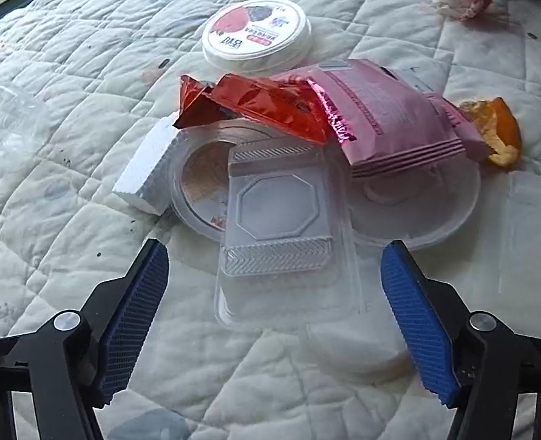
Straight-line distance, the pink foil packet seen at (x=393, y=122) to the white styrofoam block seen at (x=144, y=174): 128mm.
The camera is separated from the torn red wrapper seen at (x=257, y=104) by 168mm.
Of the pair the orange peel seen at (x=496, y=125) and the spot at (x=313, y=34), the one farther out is the spot at (x=313, y=34).
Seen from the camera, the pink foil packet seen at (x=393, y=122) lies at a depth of 157mm.
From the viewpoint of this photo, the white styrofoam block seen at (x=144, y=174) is 190mm away.
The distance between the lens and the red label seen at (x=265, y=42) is 260mm.
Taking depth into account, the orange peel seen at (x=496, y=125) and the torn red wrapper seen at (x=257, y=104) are 141mm apart.
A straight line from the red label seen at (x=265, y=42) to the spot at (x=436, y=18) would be 155mm long.
